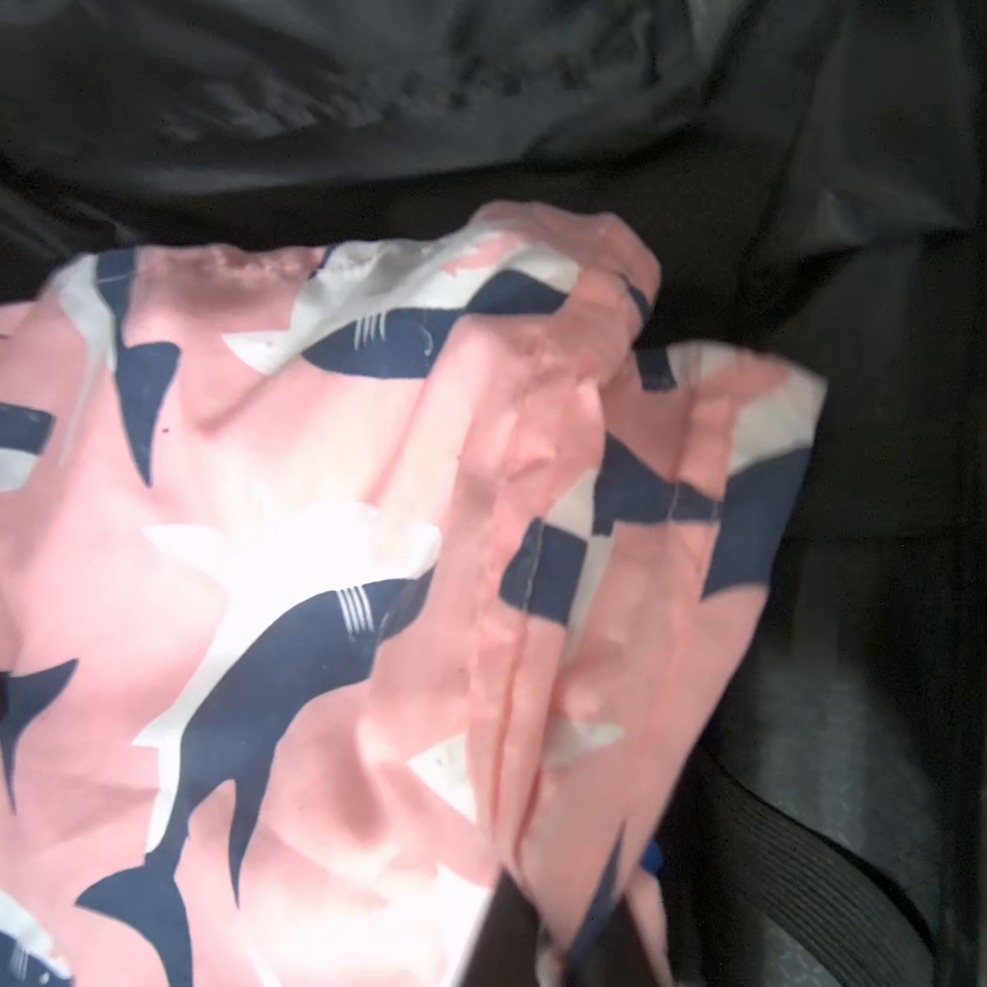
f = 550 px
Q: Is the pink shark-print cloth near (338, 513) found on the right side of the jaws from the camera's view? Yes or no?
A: No.
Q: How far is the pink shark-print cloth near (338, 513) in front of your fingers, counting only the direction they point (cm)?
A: 4.8 cm forward.
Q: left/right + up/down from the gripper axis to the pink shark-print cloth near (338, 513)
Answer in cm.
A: 4.4 cm left / 3.6 cm up.
